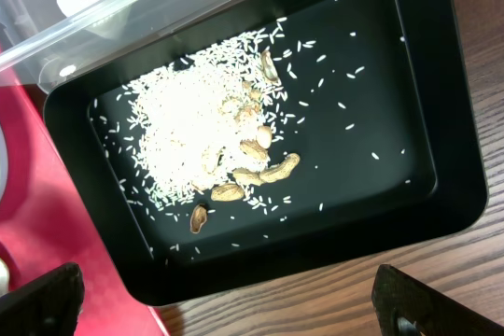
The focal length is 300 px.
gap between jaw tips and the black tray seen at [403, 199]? ~19.8cm.
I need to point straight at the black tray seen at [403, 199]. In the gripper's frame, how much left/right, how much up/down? Right by 13.7cm; down by 5.0cm.
